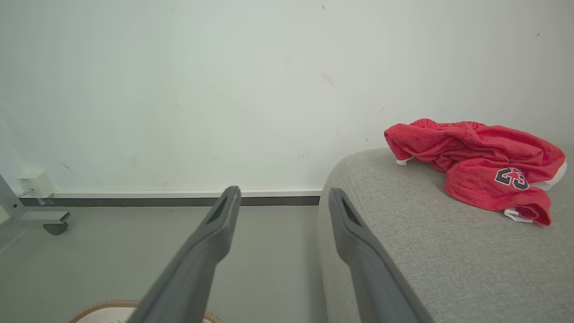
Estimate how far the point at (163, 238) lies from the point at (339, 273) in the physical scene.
62.4 centimeters
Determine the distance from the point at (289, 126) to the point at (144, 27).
44.6 centimeters
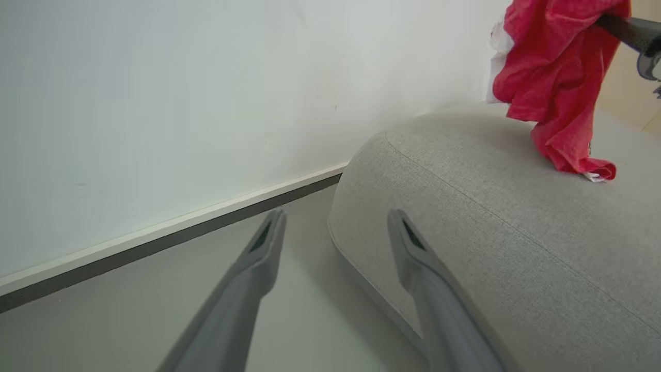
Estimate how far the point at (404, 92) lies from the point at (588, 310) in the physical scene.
66.4 centimeters
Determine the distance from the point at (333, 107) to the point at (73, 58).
45.0 centimeters
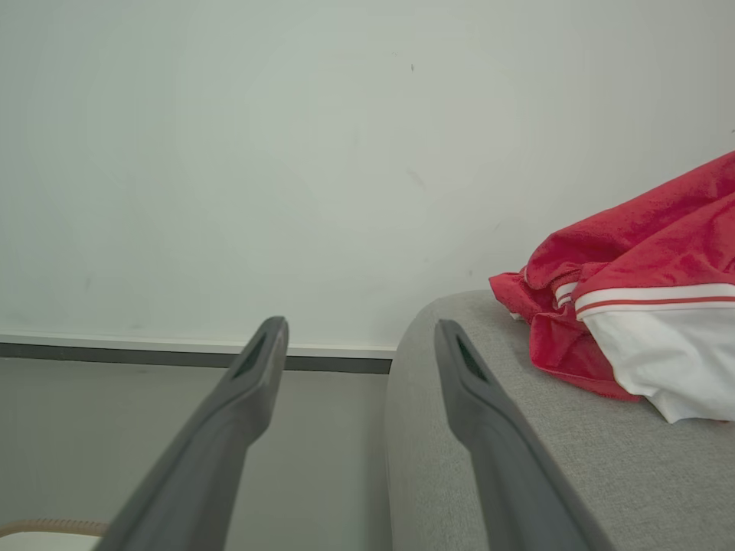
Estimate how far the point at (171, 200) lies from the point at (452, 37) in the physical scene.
53.2 centimeters
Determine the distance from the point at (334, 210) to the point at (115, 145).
38.1 centimeters
